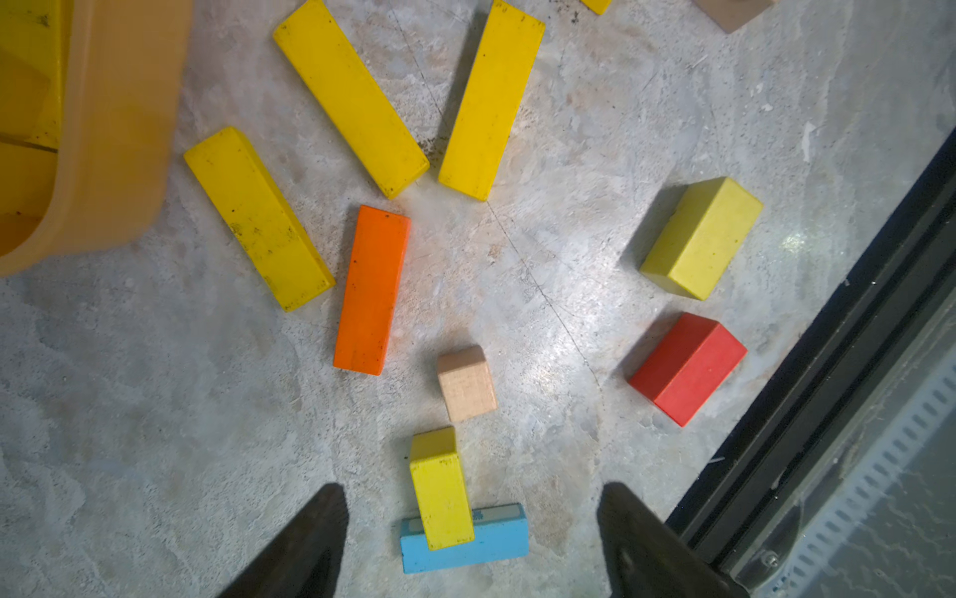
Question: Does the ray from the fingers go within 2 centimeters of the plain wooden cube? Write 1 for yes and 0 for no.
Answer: 0

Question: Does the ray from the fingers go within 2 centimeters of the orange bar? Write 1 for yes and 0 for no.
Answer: 0

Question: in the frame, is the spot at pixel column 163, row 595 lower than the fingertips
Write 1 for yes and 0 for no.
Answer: 1.

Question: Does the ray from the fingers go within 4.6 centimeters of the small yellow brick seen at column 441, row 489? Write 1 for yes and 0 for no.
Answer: 0

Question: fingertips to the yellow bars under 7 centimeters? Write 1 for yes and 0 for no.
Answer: 0

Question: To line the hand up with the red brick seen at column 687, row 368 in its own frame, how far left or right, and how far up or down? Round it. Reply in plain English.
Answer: The alignment correction needed for the red brick seen at column 687, row 368 in the gripper frame is 13 centimeters right and 3 centimeters down.

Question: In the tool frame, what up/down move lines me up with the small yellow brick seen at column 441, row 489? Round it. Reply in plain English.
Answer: The gripper's vertical error to the small yellow brick seen at column 441, row 489, expressed in its own frame, is 9 centimeters down.

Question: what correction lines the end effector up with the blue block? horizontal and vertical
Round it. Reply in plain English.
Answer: Aiming the tool tip at the blue block without moving forward requires 2 centimeters right and 15 centimeters down.

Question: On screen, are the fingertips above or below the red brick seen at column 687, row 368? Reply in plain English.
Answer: The fingertips appear below the red brick seen at column 687, row 368 in the camera image.

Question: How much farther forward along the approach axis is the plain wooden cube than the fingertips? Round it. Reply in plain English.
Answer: Along the tool axis, the plain wooden cube sits beyond the tool tip by 9 centimeters.

